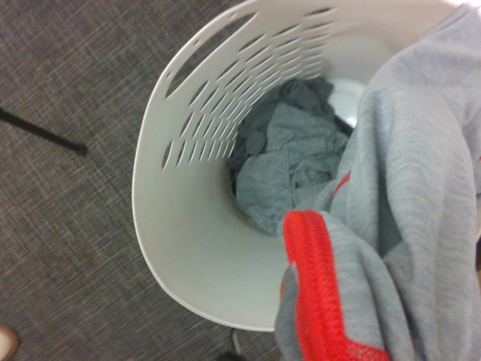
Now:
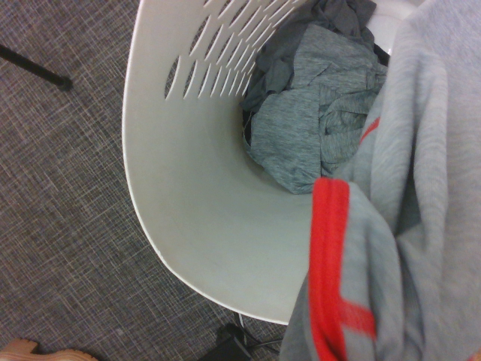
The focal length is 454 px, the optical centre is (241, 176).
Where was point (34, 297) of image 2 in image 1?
[54, 332]
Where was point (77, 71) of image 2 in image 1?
[91, 140]
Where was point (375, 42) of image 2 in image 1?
[335, 113]
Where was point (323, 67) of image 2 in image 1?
[290, 135]
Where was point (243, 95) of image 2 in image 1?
[229, 156]
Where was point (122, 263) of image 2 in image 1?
[130, 301]
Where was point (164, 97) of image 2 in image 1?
[162, 168]
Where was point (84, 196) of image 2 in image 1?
[97, 243]
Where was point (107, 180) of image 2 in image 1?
[116, 229]
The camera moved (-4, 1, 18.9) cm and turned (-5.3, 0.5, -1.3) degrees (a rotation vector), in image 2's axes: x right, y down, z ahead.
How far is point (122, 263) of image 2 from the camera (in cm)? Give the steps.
In image 1: (130, 301)
Lens distortion: small
Corrected for the turn = (130, 301) rotated by (5.3, -0.5, 1.3) degrees = (126, 255)
Shift in y = 255 − 263 = -8 px, too small to triangulate
Depth by eye ≈ 111.6 cm
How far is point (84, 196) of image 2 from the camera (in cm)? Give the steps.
In image 1: (97, 243)
Lens distortion: small
Corrected for the turn = (97, 243) rotated by (5.3, -0.5, 1.3) degrees = (93, 197)
Shift in x = 93 − 84 = 9 px, too small to triangulate
Depth by eye ≈ 110.2 cm
